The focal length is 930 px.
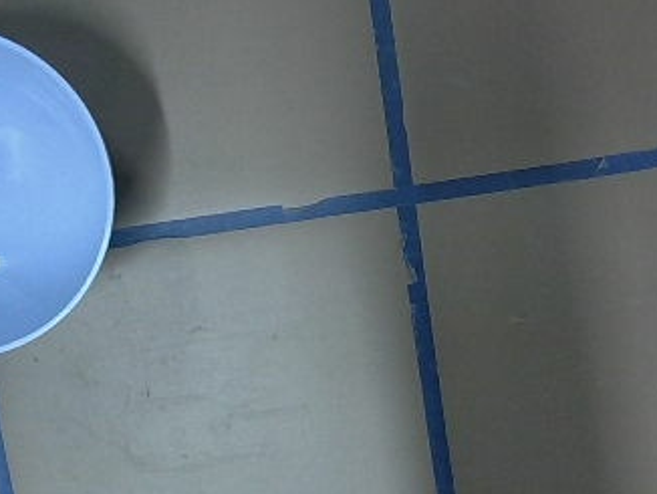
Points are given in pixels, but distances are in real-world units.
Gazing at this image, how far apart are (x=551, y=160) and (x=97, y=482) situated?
298mm

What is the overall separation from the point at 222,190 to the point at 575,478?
0.805ft

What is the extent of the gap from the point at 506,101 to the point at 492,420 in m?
0.169

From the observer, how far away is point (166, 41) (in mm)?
477

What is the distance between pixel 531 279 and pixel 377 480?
0.137 m

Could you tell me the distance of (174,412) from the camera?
19.80 inches

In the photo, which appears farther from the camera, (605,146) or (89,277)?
(605,146)

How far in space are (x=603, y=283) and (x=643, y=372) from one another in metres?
0.053

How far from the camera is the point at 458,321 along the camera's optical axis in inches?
19.62

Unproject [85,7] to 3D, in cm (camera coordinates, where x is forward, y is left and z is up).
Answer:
(47.4, 12.4, 12.3)

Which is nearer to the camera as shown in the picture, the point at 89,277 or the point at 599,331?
the point at 89,277

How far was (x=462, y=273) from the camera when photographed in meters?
0.495

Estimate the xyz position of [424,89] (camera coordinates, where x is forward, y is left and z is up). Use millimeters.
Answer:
(482, -49, 80)

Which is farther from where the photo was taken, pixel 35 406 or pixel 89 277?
pixel 35 406

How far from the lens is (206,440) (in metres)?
0.505

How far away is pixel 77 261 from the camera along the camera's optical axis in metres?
0.451

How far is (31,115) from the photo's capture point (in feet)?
1.539

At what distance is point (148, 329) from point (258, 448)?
0.290 ft

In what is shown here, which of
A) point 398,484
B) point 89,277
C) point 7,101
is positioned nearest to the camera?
point 89,277

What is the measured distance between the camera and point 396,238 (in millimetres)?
492

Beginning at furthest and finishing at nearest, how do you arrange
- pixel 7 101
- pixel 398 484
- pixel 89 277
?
pixel 398 484 > pixel 7 101 > pixel 89 277

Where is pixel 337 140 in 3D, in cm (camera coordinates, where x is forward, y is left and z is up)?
(48.5, -0.5, 5.5)

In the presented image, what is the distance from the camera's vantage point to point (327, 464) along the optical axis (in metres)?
0.508
